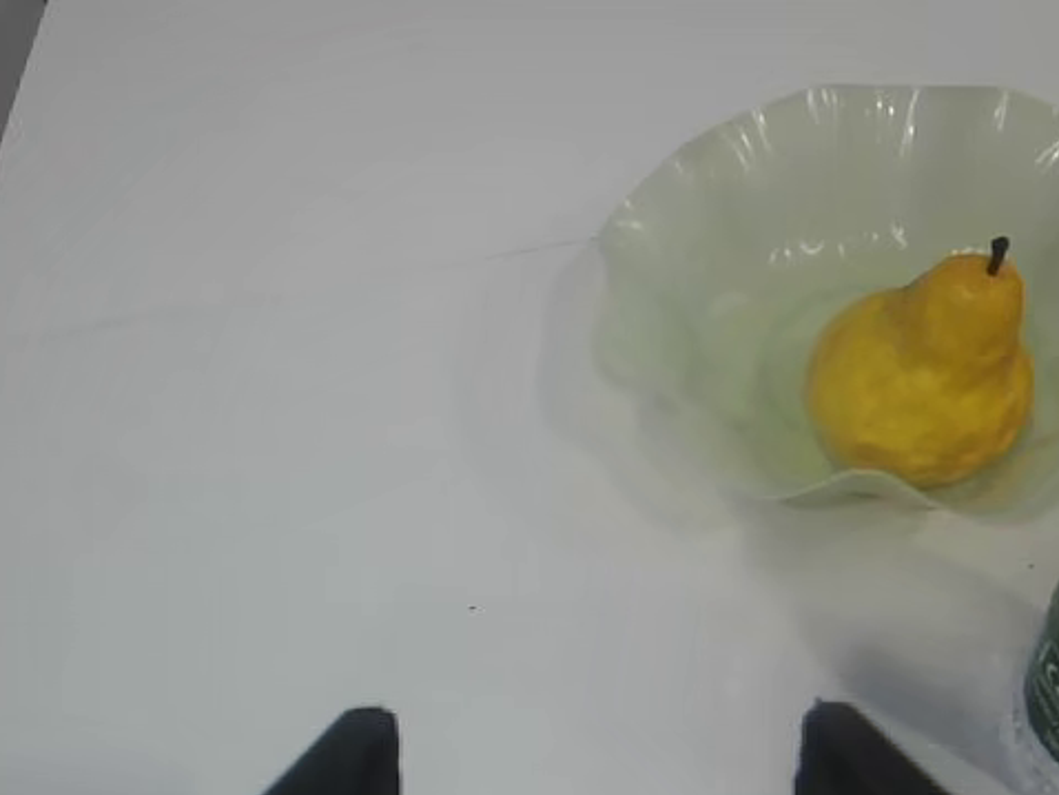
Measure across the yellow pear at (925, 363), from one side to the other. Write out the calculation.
Physical span ≈ 6.6 cm
Opposite edges: (890, 290), (976, 467)
Span in pixels = √((976 - 890)² + (467 - 290)²) = 197 px
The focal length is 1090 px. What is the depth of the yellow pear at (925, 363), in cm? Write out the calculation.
Distance = focal length × physical span / span in pixels = 1090 × 6.6 / 197 = 36.5 cm
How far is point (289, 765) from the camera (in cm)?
36.4
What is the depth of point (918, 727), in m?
0.341
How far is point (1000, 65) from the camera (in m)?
0.540
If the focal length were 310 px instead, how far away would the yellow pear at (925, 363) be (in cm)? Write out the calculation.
Distance = focal length × physical span / span in pixels = 310 × 6.6 / 197 = 10.4 cm
